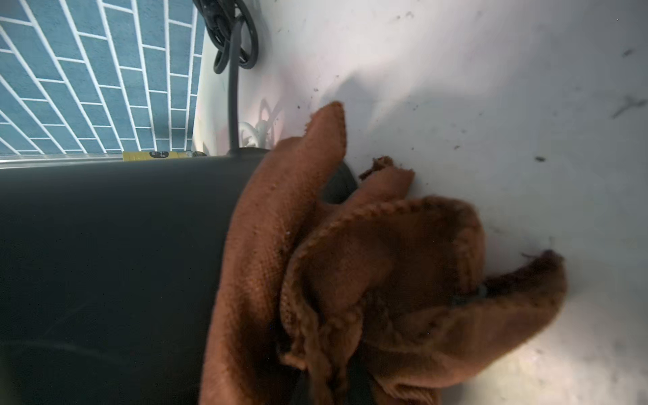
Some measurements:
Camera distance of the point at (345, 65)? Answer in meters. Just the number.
0.139
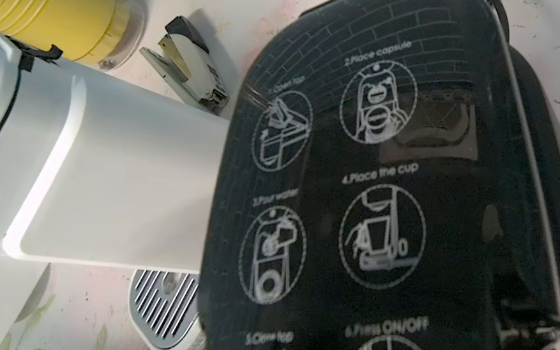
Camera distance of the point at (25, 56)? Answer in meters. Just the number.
0.310
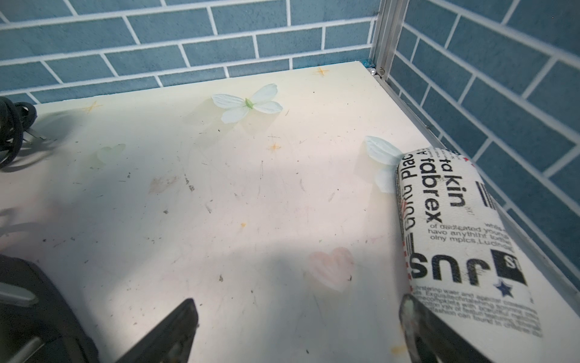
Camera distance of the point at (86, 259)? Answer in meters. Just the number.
0.178
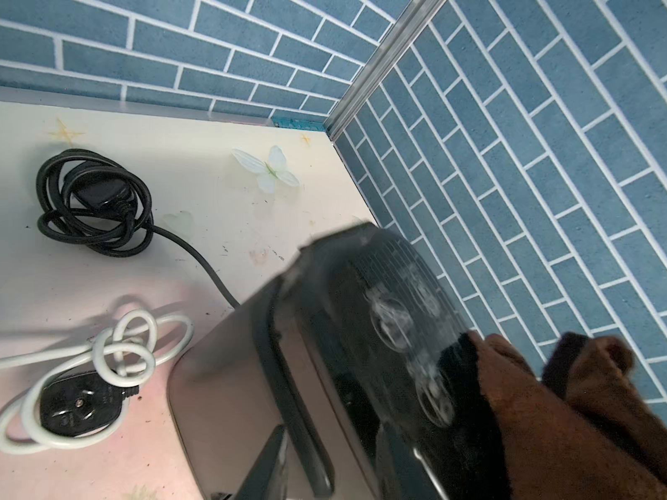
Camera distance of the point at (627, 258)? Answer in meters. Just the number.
0.421
